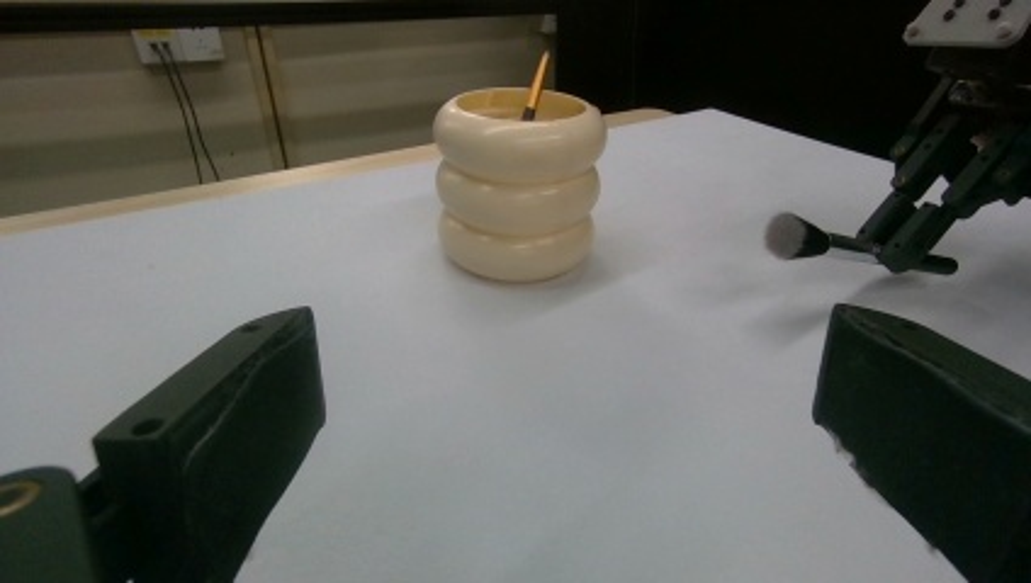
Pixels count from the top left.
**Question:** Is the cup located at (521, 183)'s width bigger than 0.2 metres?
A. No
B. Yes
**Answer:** A

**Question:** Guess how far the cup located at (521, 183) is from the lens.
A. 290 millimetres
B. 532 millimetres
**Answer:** A

